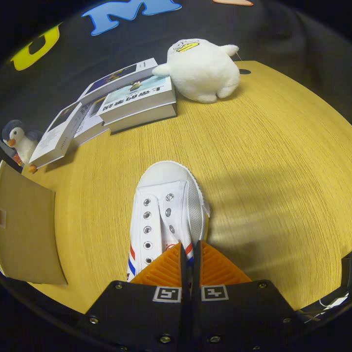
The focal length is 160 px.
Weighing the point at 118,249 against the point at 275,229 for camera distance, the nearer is the point at 275,229.
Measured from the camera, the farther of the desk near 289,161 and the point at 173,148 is the point at 173,148.
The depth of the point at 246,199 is 19.5cm.
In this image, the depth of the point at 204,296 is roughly 5.8cm.
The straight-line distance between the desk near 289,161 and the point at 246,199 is 10.0cm.
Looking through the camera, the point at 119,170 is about 28.7cm away.
